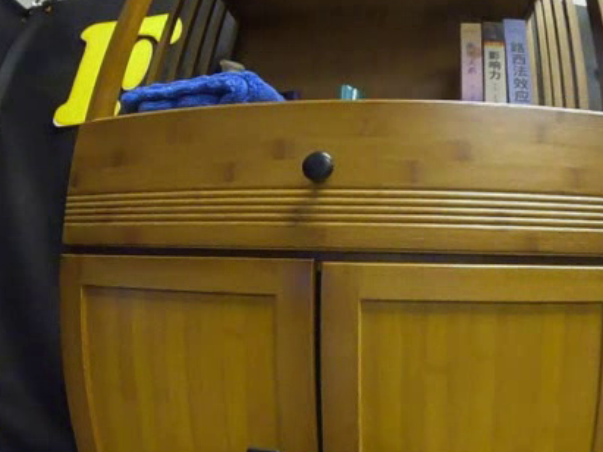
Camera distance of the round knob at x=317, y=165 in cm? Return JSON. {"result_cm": 37.9}
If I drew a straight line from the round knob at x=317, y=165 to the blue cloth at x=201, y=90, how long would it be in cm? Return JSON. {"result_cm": 19.2}
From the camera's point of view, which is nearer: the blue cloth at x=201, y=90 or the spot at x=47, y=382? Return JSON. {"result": "blue cloth at x=201, y=90"}
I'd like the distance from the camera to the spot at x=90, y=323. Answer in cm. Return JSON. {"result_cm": 41.7}
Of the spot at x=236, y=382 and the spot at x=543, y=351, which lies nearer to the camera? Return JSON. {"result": "spot at x=543, y=351"}
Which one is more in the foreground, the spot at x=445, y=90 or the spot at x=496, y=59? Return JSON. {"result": "spot at x=496, y=59"}
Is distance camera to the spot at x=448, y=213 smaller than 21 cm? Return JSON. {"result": false}
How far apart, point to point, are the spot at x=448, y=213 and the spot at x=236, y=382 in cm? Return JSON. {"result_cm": 24.0}
